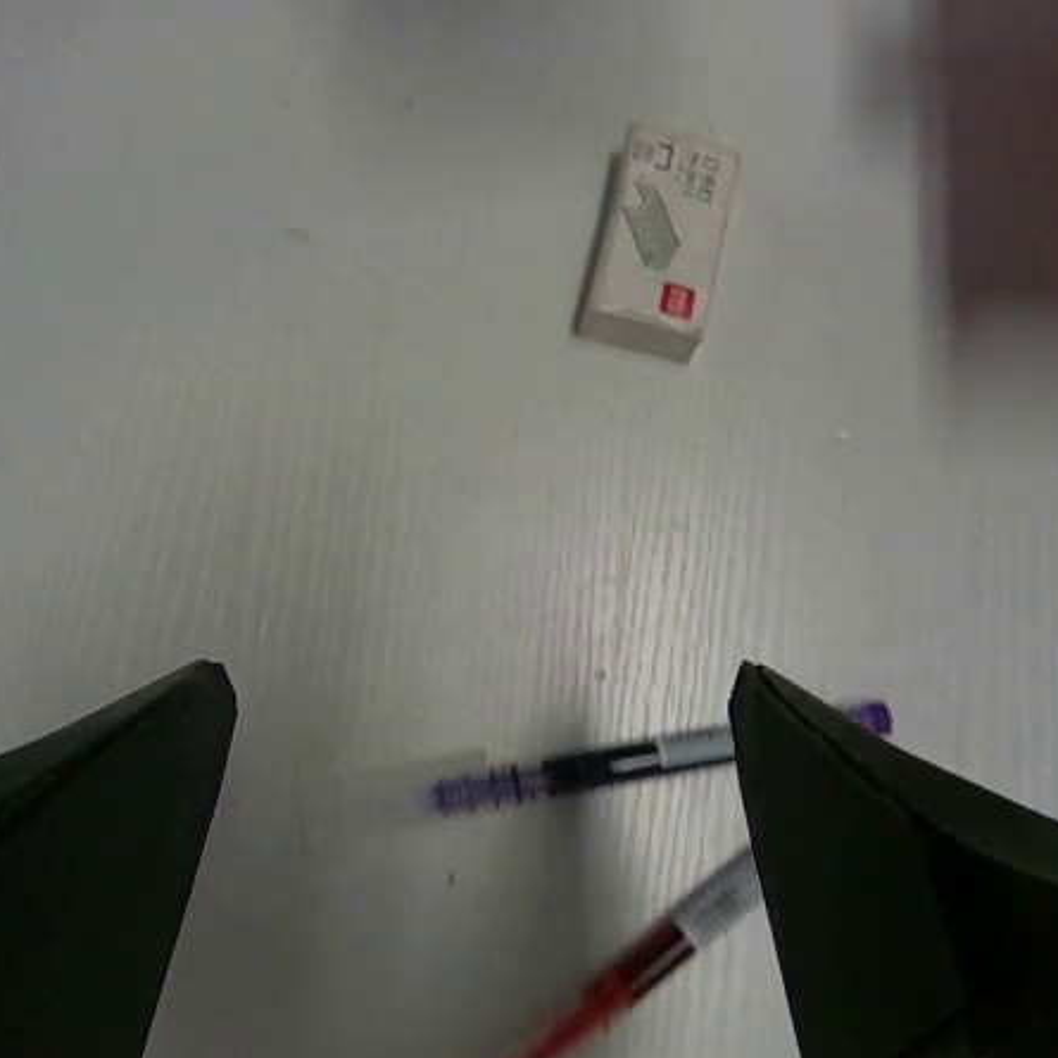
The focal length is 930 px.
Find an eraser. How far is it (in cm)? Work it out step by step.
Position in the image: (662, 246)
Endpoints: (636, 349), (688, 139)
Span in the image = sqrt((688 - 636)**2 + (349 - 139)**2) = 216 px
Actual span ~ 5.6 cm
Distance = focal length * actual span / span in the image = 930 * 5.6 / 216 = 24.1 cm
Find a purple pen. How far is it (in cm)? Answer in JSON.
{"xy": [650, 761], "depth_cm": 22.3}
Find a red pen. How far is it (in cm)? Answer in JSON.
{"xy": [626, 1002], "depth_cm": 21.2}
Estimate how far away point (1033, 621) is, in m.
0.238
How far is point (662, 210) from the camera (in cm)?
23.4
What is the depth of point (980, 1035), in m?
0.072
